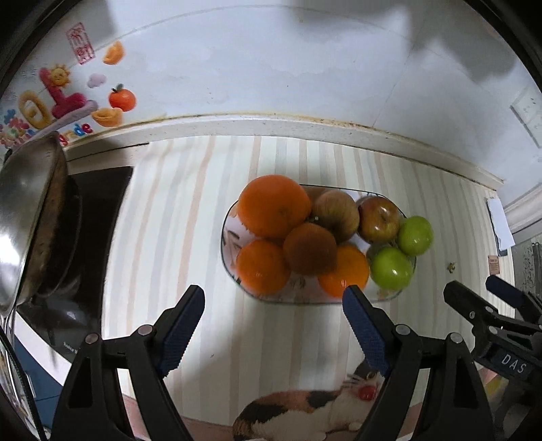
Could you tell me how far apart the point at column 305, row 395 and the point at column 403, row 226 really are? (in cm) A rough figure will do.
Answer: Approx. 26cm.
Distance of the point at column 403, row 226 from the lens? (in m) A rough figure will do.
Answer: Approx. 0.23m.
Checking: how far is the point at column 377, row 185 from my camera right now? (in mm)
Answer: Approx. 317mm.
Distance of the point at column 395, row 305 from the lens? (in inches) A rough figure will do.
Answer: Approx. 10in.
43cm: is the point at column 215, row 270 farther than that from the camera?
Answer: Nope.
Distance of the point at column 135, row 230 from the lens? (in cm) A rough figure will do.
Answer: Approx. 28cm.
